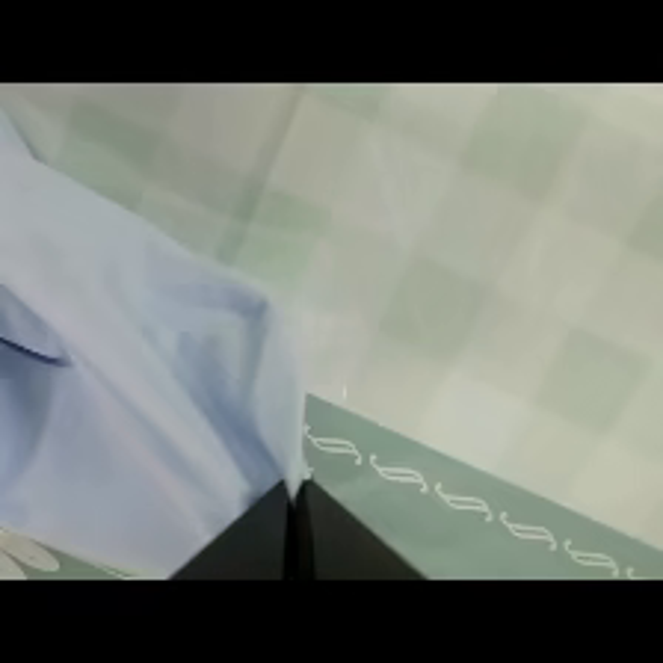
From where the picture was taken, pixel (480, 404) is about 33 cm away.
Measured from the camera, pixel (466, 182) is 29 cm away.
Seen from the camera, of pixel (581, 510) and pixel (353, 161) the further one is pixel (581, 510).
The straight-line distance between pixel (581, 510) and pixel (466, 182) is 18 cm.
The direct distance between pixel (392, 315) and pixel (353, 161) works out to 7 cm.
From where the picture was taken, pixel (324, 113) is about 29 cm away.
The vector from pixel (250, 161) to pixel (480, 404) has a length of 16 cm.
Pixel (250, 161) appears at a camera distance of 30 cm.
